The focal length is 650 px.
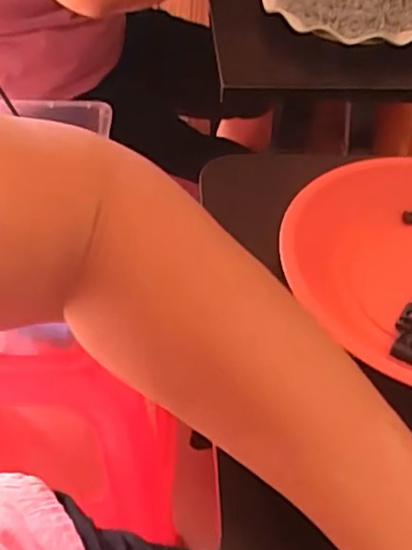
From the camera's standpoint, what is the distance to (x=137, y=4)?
64.1 centimetres

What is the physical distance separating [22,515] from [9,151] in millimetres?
272

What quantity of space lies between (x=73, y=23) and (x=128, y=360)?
0.658 metres

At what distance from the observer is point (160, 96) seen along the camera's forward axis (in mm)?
985

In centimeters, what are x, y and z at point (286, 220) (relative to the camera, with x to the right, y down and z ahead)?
(5.1, -3.4, 40.4)

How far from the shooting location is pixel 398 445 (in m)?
0.241

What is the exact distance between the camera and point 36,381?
698mm

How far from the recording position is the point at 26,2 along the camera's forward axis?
77.8 centimetres

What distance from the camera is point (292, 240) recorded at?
1.331 feet

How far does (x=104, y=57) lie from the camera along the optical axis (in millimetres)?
946

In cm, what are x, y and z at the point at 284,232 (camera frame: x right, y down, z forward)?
(5.0, -2.6, 40.4)

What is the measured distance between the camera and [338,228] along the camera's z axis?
423 millimetres

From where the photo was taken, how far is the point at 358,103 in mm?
575

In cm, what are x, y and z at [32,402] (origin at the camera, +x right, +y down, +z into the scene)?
(-19.1, 14.1, 72.0)

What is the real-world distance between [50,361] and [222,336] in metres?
0.475
